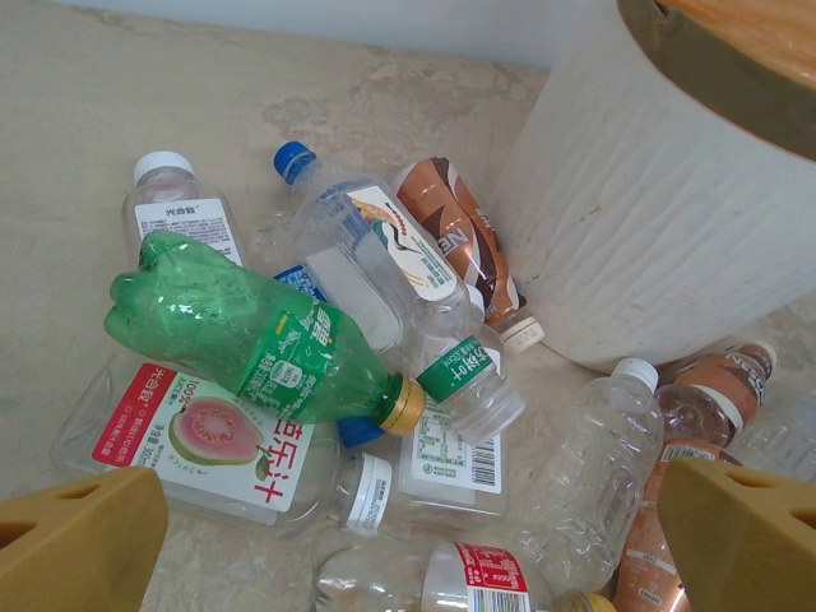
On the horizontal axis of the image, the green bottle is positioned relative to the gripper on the left.
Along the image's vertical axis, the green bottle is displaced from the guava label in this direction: up.
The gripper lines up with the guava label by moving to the left.
